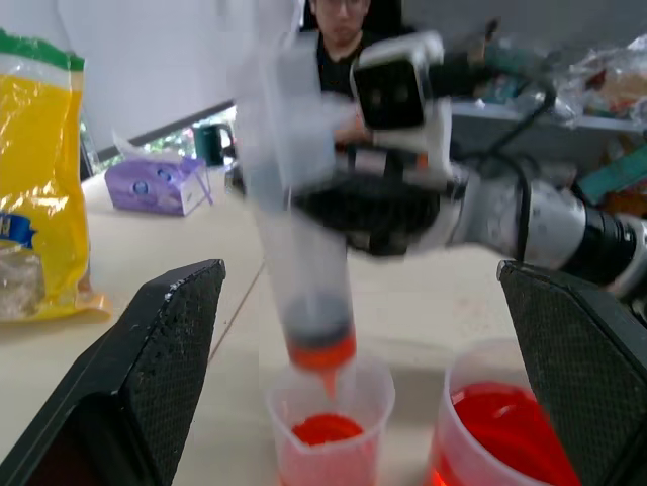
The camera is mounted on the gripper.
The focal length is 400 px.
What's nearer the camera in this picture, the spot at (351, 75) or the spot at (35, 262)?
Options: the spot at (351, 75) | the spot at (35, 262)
the spot at (351, 75)
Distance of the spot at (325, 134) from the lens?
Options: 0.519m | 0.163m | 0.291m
0.163m
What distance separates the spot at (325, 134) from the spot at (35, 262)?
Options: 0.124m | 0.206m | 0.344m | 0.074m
0.344m
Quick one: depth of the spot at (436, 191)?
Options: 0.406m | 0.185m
0.185m
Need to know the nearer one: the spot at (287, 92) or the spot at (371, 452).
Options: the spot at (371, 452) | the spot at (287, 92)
the spot at (287, 92)
